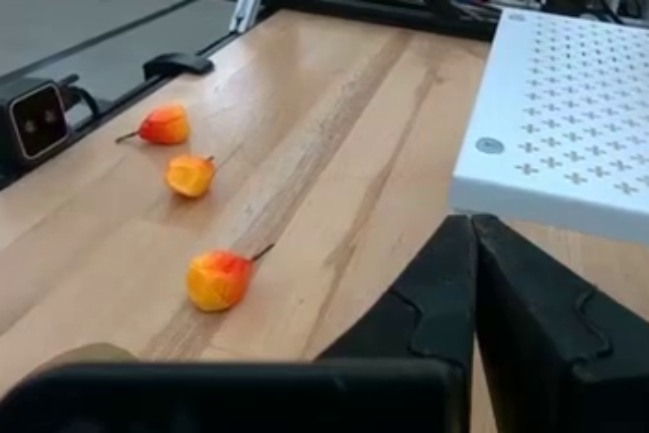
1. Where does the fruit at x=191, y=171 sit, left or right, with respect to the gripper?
Confirmed: left.
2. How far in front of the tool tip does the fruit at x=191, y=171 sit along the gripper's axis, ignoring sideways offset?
It's 259 millimeters.
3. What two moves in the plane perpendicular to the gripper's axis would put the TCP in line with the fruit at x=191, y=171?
You'd move 153 millimeters to the left and 101 millimeters down.
